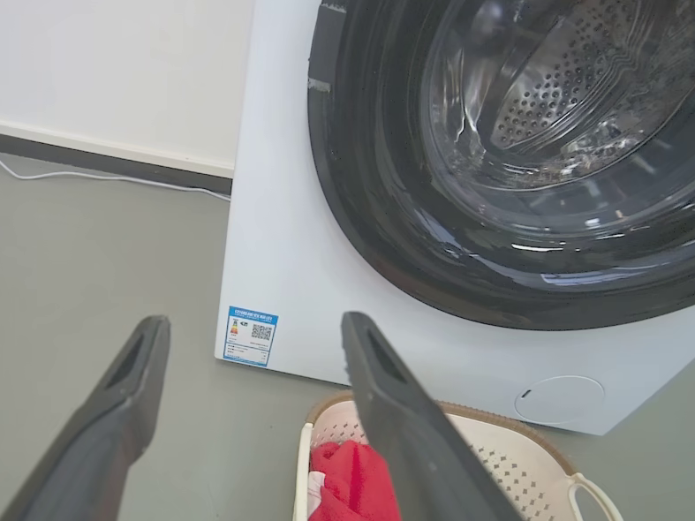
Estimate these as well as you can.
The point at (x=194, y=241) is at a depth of 0.862 meters.
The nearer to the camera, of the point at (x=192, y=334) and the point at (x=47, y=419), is the point at (x=47, y=419).
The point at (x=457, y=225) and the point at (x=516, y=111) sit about 0.118 meters from each other.
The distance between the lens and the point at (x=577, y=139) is 0.459 meters.
